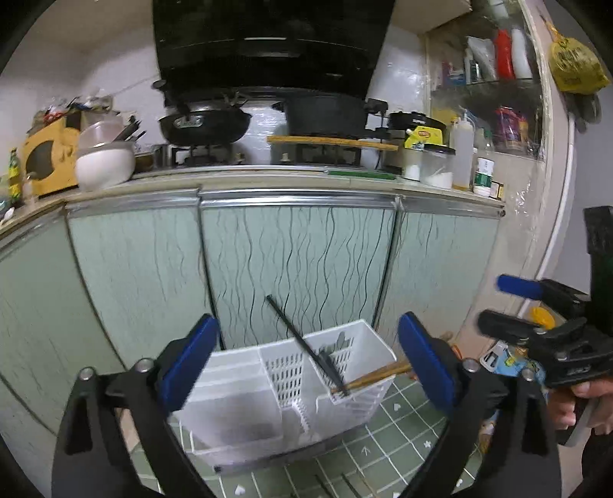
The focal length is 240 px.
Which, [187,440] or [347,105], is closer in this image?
[187,440]

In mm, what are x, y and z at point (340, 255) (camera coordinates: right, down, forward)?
(79, 4, 552)

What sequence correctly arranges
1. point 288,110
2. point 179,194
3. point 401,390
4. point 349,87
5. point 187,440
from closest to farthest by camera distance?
point 187,440 → point 401,390 → point 179,194 → point 288,110 → point 349,87

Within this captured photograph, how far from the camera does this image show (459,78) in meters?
0.652

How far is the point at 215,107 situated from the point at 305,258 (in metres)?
0.500

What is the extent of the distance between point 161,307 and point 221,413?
484 millimetres

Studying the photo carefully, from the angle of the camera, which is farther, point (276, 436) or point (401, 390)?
point (401, 390)

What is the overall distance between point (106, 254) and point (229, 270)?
0.359 m

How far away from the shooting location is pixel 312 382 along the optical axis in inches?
9.76

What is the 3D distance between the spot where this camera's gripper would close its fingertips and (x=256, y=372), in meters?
0.116

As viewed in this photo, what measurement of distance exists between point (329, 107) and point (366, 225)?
1.255 feet

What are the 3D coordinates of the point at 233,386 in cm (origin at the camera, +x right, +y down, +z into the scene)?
(-6.6, 12.0, 18.2)

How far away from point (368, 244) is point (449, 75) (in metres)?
0.990

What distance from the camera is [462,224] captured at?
555 millimetres

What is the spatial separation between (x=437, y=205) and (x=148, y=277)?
2.478ft

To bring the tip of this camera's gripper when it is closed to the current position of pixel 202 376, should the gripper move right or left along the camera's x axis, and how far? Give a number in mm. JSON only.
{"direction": "left", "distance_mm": 98}

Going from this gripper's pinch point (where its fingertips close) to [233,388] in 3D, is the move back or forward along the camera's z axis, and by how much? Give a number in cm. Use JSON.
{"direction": "forward", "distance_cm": 5.0}

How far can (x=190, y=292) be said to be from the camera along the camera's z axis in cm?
53.7

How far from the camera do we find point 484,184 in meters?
0.573

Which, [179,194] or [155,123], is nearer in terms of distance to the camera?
[179,194]

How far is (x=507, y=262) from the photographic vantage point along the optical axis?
0.565 m

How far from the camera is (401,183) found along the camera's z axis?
50.7 centimetres

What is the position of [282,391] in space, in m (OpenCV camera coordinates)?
(-0.033, 0.188, 0.282)

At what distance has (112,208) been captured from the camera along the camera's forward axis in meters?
0.418

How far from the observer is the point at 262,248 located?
1.706 ft

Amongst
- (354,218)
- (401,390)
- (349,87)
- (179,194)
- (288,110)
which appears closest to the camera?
(401,390)

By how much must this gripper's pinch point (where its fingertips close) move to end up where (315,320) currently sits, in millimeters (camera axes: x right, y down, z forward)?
(24, 145, 493)
